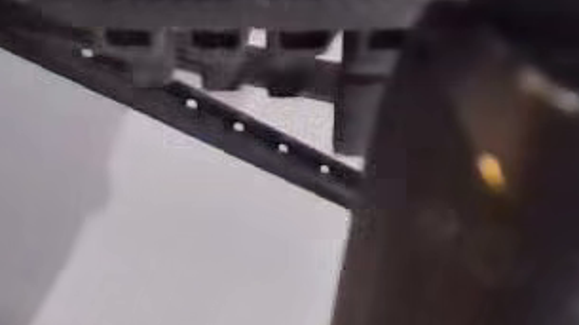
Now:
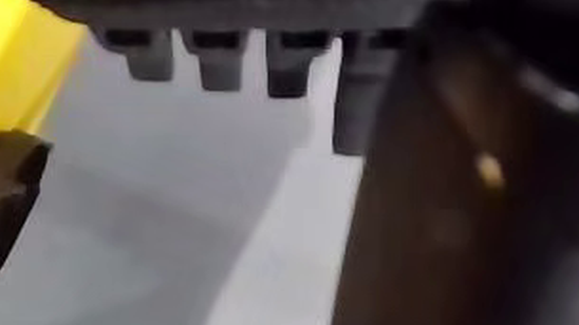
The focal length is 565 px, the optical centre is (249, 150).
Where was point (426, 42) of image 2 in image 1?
on the gripper
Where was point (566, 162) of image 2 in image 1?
on the gripper
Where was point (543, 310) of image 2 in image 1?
on the gripper
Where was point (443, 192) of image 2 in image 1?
on the gripper
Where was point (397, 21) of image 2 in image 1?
on the gripper
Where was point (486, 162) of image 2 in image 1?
on the gripper
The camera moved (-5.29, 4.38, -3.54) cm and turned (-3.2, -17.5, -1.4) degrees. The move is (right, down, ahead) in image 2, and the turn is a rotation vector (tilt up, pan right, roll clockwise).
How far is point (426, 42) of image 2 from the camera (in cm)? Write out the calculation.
Same point in image 1: it moves with the camera, so can't triangulate
Depth ≈ 5.5 cm
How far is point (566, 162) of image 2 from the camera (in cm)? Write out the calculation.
Same point in image 1: it moves with the camera, so can't triangulate
Depth ≈ 4.5 cm
